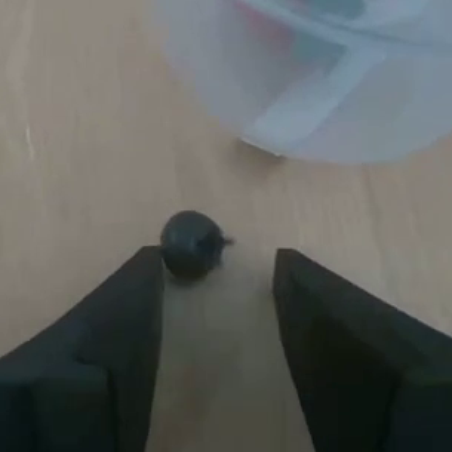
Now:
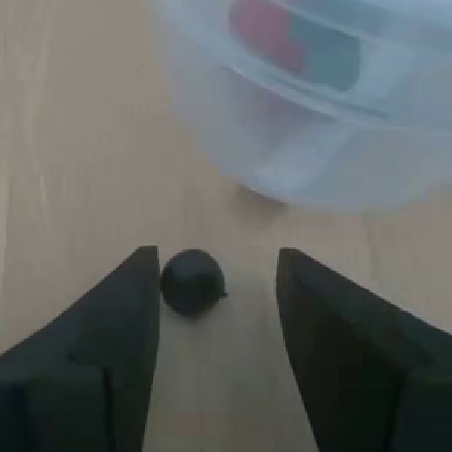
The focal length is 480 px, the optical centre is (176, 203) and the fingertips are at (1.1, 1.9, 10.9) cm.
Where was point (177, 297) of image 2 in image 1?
[174, 264]
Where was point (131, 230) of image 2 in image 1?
[123, 193]
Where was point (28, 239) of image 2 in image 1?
[16, 203]
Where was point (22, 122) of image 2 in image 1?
[8, 75]
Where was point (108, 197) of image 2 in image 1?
[99, 157]
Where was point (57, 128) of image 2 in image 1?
[44, 81]
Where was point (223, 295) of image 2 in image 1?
[220, 259]
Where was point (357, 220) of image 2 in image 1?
[360, 170]
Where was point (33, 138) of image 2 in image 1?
[19, 93]
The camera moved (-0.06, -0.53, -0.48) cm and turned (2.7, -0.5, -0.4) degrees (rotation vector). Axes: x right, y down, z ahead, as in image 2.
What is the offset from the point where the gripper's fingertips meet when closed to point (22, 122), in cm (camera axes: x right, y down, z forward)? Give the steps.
Same point in image 1: (8, 75)
Lens distortion: small
With the camera's turn undone = (8, 75) rotated by (-2.7, 0.5, 0.4) degrees = (15, 98)
Parallax in y = 98 - 122 = -24 px
Pixels from centre = 98 - 203 = -105 px
Depth = (focal length * move down - pixels from centre * move ahead) / parallax = (480 * (-0.53) - (-105) * (-0.48)) / (-24) = (-254.4 - 50.4) / (-24) = -304.8 / (-24) = 12.7 cm
Right of the camera = (x - centre x) * depth / focal length = (22 - 176) * 12.7 / 480 = -4.1 cm
Down from the camera = (y - centre y) * depth / focal length = (122 - 203) * 12.7 / 480 = -2.1 cm
Offset = (right, down, depth) - fingertips = (-4.1, -2.1, 12.7) - (1.1, 1.9, 10.9) = (-5.2, -4.0, 1.8) cm
Between the fingers? no
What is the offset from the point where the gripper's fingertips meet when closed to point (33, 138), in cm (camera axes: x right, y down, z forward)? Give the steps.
Same point in image 1: (19, 93)
Lens distortion: small
With the camera's turn undone = (19, 93) rotated by (-2.7, 0.5, 0.4) degrees = (26, 116)
Parallax in y = 116 - 138 = -22 px
Pixels from centre = 116 - 203 = -87 px
Depth = (focal length * move down - pixels from centre * move ahead) / parallax = (480 * (-0.53) - (-87) * (-0.48)) / (-22) = (-254.4 - 41.76) / (-22) = -296.16 / (-22) = 13.5 cm
Right of the camera = (x - centre x) * depth / focal length = (33 - 176) * 13.5 / 480 = -4.0 cm
Down from the camera = (y - centre y) * depth / focal length = (138 - 203) * 13.5 / 480 = -1.8 cm
Offset = (right, down, depth) - fingertips = (-4.0, -1.8, 13.5) - (1.1, 1.9, 10.9) = (-5.1, -3.7, 2.6) cm
Between the fingers? no
